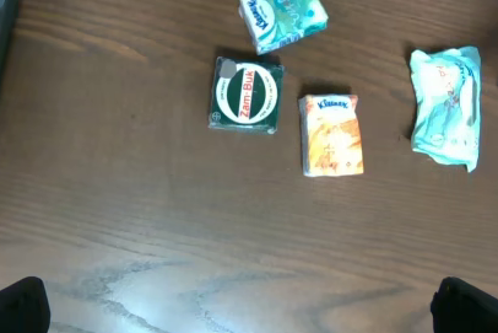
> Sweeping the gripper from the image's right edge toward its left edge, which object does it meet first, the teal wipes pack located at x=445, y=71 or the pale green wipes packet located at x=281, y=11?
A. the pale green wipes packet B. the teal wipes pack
B
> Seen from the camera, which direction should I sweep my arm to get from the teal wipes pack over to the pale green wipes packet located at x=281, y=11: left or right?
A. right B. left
B
